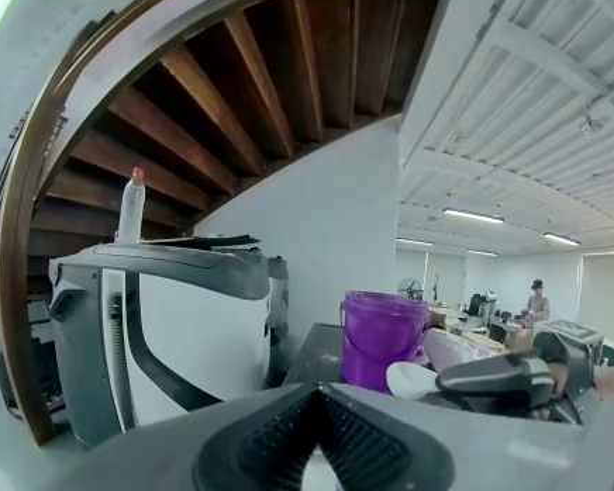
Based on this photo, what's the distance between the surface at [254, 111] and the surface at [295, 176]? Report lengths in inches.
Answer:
Roughly 25.0 in
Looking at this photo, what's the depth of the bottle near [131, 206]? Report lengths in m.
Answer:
Roughly 0.525 m
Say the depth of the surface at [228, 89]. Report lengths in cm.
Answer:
Roughly 96.4 cm
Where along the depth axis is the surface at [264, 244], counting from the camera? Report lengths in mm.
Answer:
Roughly 1693 mm
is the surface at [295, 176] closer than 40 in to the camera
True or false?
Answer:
False
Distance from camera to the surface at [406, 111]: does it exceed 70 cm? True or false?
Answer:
True
